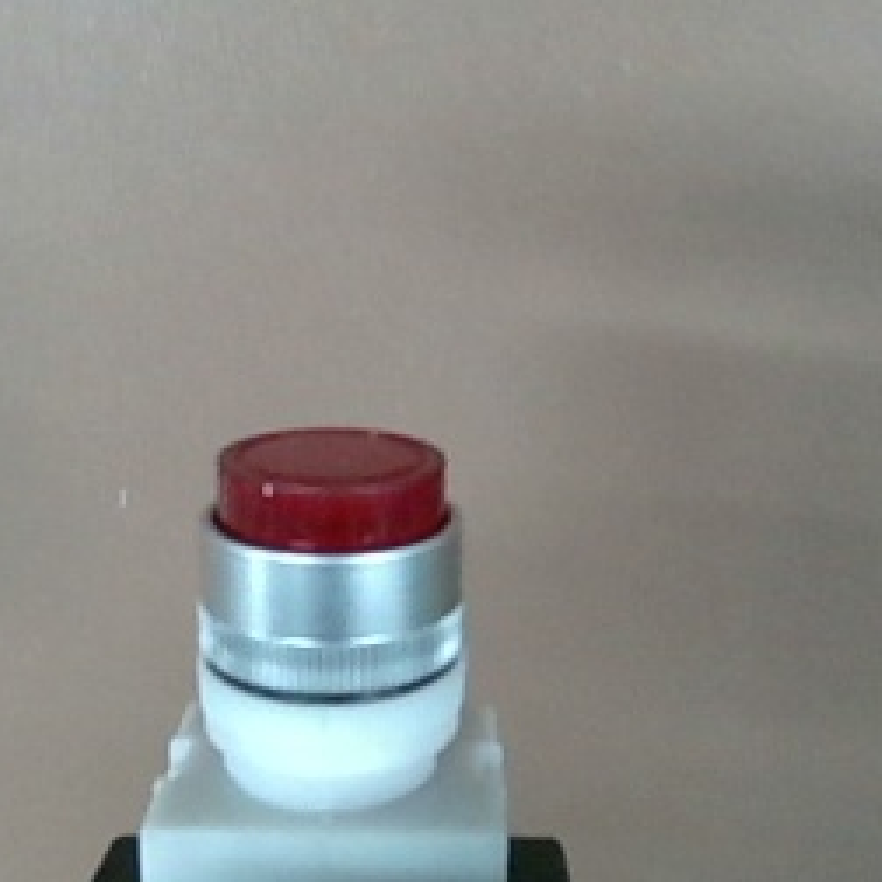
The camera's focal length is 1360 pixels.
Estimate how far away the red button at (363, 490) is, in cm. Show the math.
Physical size ≈ 2.2 cm
Edges: (218, 490), (442, 490)
Size in the image = 442 - 218 = 224 px
Depth = focal length · physical size / size in the image = 1360 · 2.2 / 224 = 13.4 cm
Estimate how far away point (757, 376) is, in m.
0.30
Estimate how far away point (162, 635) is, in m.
0.32
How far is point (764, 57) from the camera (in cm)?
28.5
